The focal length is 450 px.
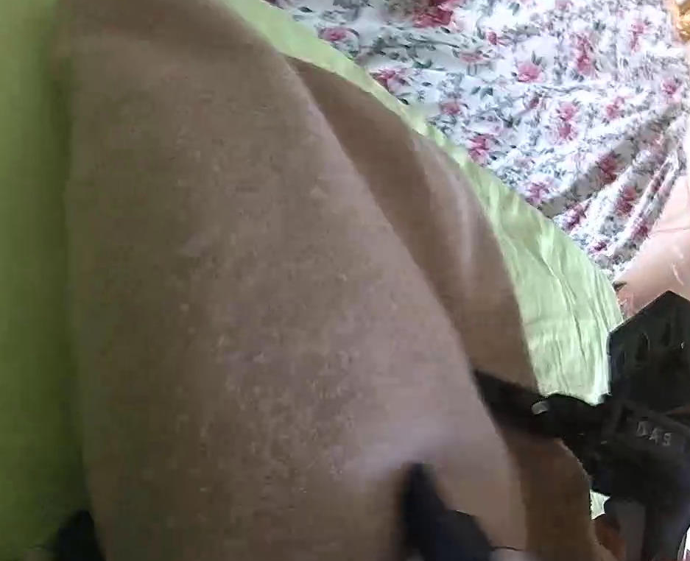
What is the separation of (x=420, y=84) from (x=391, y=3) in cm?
9.3

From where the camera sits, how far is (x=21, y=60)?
121mm

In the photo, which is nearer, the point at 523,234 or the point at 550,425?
the point at 550,425

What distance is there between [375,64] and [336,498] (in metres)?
0.364

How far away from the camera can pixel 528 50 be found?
0.390 meters

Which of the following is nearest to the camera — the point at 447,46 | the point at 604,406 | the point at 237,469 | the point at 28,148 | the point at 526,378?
the point at 237,469

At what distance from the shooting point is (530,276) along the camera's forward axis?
0.407 metres

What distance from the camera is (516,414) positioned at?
0.194 metres

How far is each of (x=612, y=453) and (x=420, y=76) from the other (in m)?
0.342

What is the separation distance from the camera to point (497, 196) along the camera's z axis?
18.25 inches

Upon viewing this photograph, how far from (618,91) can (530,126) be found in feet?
0.569

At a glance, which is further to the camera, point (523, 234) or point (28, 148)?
point (523, 234)

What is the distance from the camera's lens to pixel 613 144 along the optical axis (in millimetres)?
579

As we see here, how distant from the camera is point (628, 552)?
17.9 centimetres

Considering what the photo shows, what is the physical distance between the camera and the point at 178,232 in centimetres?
9.8

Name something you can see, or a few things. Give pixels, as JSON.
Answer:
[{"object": "beige fleece garment", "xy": [252, 313]}]

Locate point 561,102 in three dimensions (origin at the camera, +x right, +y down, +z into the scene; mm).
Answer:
(263, -219, 475)

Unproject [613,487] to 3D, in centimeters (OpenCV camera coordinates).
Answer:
(13.9, 9.4, 18.2)
